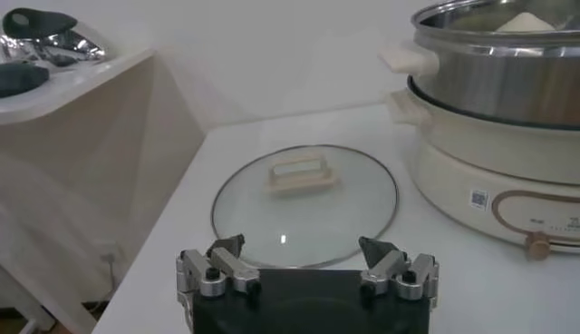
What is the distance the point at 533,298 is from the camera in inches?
10.83

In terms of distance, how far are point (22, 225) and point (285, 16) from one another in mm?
1077

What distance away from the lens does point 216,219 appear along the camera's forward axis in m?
0.436

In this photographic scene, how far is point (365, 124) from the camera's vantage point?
62.1 cm

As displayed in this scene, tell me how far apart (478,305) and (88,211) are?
1.046 metres

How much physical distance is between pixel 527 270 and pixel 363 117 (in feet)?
1.373

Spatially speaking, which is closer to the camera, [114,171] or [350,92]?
[350,92]

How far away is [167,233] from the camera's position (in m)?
0.431

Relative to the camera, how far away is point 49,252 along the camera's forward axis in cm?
104.9

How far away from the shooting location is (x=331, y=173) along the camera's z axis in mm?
442

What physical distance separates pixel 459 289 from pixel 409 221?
0.102 metres

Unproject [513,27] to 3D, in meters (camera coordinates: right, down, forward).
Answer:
(0.273, -0.172, 0.362)

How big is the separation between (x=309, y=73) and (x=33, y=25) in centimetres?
53.2

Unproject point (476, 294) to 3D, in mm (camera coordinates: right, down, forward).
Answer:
(180, 123, 287)

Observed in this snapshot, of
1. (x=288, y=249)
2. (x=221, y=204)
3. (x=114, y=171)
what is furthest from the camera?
(x=114, y=171)

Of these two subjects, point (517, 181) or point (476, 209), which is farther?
point (476, 209)

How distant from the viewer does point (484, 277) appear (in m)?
0.300

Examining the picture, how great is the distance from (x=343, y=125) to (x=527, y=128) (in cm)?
40.3

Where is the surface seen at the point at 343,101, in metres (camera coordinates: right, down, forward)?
(0.121, -0.156, 0.697)

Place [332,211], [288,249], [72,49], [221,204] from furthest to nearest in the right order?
[72,49] → [221,204] → [332,211] → [288,249]

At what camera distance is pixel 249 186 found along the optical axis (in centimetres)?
49.5

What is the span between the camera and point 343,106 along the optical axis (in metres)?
0.703

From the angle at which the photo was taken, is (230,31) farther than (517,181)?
Yes
